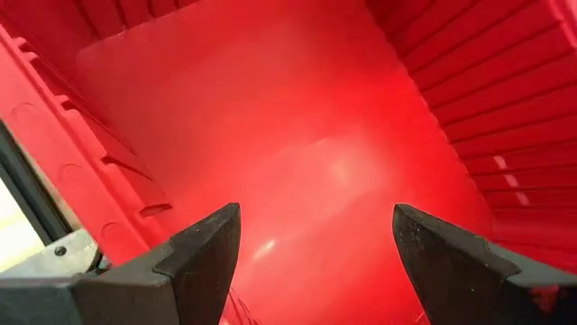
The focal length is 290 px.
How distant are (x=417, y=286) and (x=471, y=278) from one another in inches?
1.03

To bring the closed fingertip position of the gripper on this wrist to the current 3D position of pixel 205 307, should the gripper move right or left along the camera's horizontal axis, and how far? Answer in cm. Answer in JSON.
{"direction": "left", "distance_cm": 3.2}

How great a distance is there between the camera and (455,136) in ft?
1.047

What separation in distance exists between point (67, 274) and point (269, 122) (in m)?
0.240

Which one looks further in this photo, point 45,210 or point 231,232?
point 45,210

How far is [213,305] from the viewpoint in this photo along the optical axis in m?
0.080

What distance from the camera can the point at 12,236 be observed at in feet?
0.896

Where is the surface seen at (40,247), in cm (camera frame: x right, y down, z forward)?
(-24.2, 8.0, 27.9)

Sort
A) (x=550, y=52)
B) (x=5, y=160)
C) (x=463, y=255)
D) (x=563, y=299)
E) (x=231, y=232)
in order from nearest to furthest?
(x=563, y=299), (x=463, y=255), (x=231, y=232), (x=550, y=52), (x=5, y=160)

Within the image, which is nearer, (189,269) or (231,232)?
(189,269)

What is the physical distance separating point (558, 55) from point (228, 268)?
27.3 centimetres

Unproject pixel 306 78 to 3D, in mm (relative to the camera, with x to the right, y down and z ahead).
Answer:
(14, -82, 277)

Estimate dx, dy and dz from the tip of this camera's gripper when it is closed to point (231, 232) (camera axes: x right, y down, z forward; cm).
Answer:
(-2.9, 0.2, -1.7)

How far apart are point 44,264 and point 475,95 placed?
438mm

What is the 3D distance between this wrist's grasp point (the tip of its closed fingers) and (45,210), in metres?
0.301

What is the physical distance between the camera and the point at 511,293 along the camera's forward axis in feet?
0.183

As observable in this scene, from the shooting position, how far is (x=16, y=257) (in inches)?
10.77

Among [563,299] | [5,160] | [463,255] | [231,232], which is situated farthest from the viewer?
[5,160]

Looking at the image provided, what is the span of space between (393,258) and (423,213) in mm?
219

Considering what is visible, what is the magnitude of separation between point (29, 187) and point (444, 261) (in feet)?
1.158

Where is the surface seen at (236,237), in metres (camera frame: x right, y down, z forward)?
(-0.019, 0.025, 0.100)

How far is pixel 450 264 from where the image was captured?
0.242 ft

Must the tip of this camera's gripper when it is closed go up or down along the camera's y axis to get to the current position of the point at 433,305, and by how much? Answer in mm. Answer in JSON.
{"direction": "down", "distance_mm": 21}

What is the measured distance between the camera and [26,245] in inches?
10.86

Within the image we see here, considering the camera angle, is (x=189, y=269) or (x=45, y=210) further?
(x=45, y=210)

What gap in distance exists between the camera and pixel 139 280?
5.6cm

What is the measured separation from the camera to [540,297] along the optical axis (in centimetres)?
5.0
